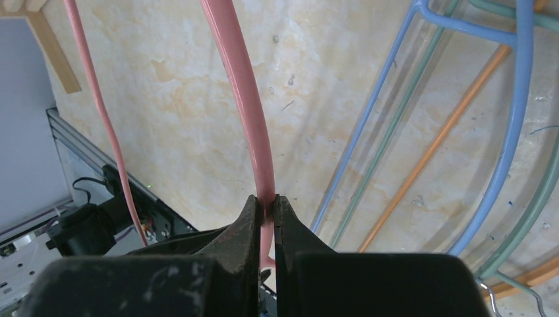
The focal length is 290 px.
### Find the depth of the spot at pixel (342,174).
Relative to the camera, the spot at pixel (342,174) sits at a depth of 27.5 cm.

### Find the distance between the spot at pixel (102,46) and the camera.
The distance between the lens and the spot at pixel (102,46) is 40.6 cm.

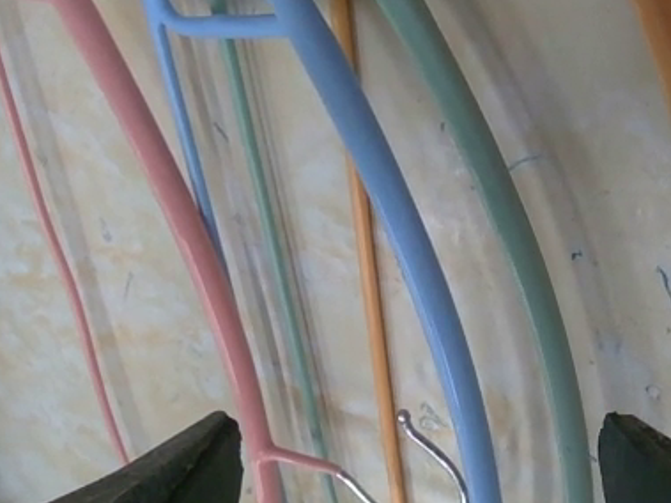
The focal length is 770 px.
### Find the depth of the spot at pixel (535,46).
Relative to the camera, the spot at pixel (535,46) sits at a depth of 18.2 cm.

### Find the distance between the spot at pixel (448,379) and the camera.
The distance between the lens and the spot at pixel (448,379) is 20.2 cm.

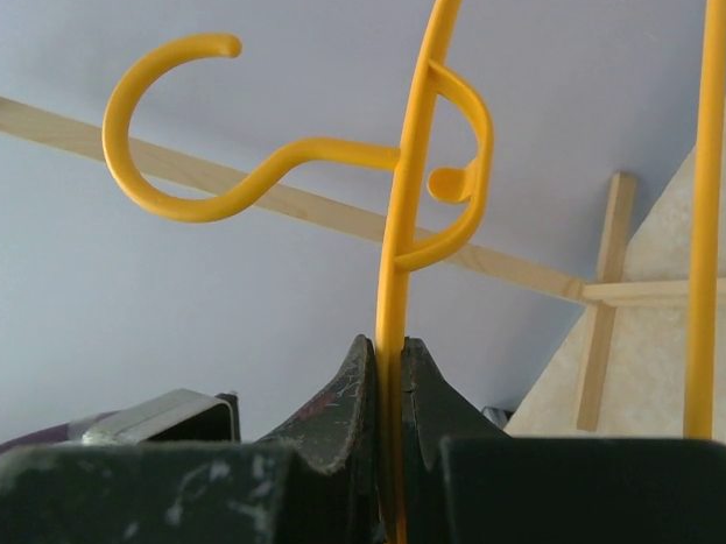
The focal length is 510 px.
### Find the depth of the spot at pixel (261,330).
Relative to the camera, the spot at pixel (261,330) sits at a depth of 57.5 cm.

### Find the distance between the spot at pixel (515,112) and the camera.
The distance between the lens and the spot at pixel (515,112) is 47.6 cm.

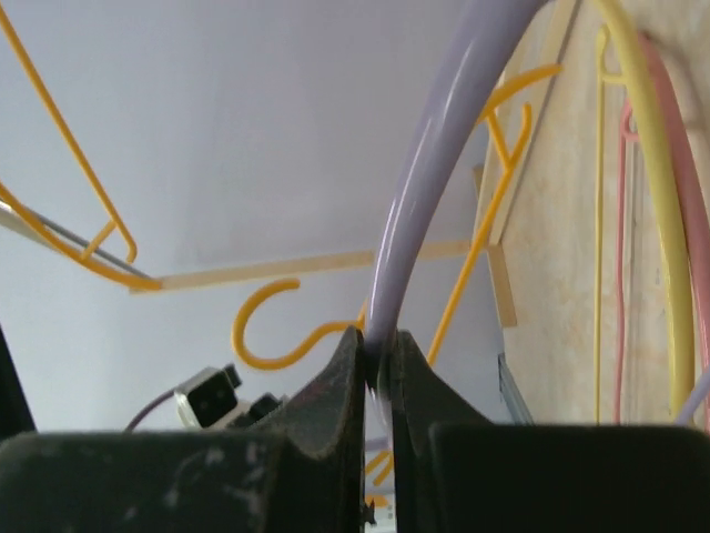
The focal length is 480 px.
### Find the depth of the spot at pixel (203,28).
Relative to the camera, the spot at pixel (203,28) sits at a depth of 76.9 cm.

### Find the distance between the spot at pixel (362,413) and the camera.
The distance between the lens and the spot at pixel (362,413) is 8.3 cm.

